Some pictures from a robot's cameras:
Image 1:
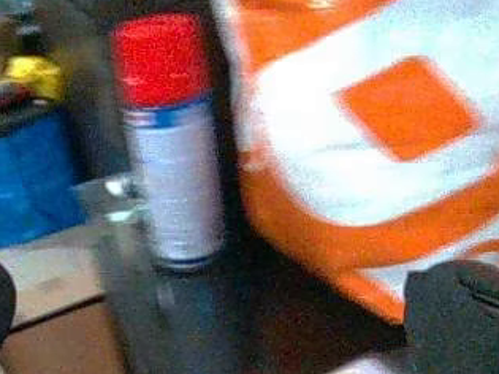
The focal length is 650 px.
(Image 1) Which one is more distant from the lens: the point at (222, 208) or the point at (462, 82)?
point at (222, 208)
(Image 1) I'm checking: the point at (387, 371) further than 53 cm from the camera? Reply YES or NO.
NO
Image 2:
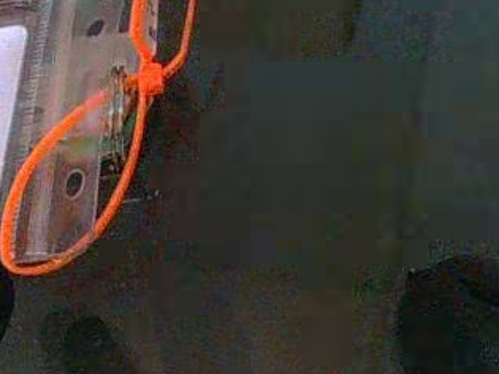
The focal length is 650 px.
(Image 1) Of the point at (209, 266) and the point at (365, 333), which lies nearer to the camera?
point at (365, 333)
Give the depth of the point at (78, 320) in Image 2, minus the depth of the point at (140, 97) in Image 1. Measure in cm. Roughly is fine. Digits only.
-34
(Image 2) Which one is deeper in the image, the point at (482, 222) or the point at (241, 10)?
point at (241, 10)
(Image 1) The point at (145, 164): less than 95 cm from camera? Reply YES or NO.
YES
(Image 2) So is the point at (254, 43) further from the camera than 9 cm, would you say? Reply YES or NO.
YES
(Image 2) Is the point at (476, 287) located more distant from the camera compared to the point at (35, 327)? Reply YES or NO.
NO
